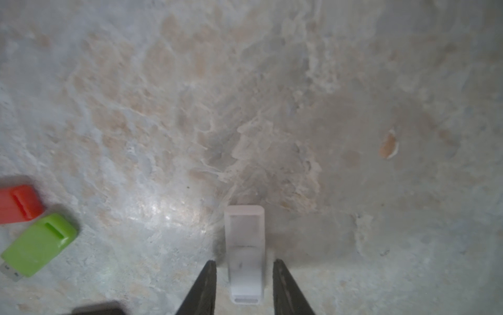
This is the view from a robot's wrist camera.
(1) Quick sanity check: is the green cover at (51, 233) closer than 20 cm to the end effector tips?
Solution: Yes.
